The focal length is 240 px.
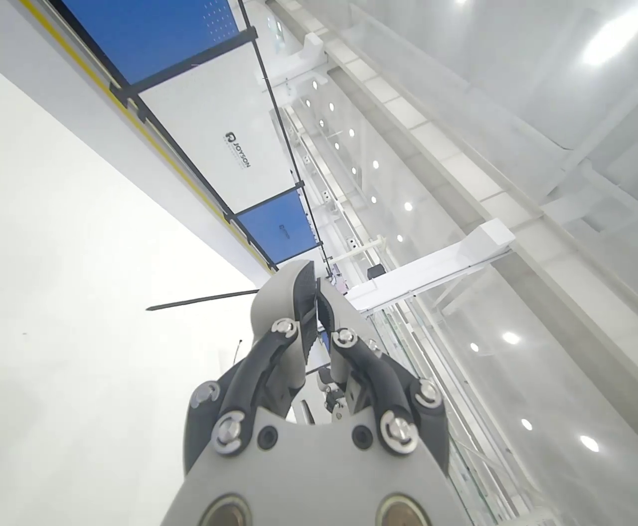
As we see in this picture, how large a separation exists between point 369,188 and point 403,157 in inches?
55.90

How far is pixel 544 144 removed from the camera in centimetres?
199.5

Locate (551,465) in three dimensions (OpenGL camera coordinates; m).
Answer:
(3.214, -2.536, -2.794)

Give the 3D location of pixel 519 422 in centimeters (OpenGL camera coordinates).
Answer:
(302.2, -211.9, -320.8)

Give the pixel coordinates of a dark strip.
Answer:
(213, 298)

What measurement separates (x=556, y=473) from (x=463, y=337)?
6.820ft

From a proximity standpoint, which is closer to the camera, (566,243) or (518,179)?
(566,243)

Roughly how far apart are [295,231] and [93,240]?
109.06 inches

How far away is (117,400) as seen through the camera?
0.238 meters

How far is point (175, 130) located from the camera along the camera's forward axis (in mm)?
1696

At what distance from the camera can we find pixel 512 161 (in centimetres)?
234.3

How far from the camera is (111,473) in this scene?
20.1 centimetres

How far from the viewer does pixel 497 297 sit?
115.65 inches

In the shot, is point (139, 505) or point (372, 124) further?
point (372, 124)

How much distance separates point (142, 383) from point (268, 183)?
90.65 inches

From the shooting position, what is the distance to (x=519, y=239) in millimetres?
2193

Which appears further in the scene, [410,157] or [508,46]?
[410,157]

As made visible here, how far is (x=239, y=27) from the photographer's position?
4.379ft
